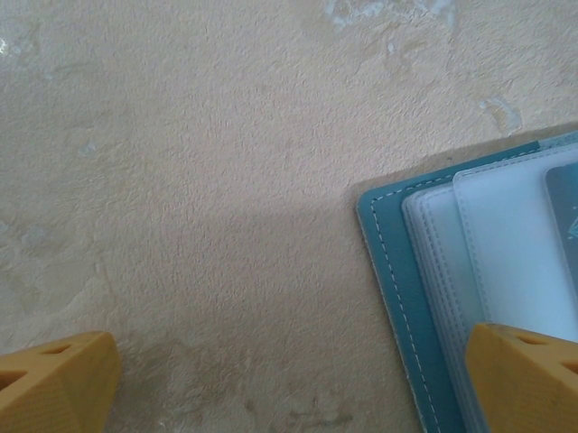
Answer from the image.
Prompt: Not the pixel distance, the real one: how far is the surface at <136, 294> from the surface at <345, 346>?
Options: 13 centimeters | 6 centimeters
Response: 6 centimeters

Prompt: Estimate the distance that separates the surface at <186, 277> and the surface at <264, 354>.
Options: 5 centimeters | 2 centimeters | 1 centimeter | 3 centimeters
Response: 3 centimeters

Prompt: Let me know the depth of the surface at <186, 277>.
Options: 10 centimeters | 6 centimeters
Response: 10 centimeters

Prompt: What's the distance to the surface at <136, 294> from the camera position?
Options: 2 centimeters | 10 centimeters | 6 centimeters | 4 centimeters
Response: 10 centimeters

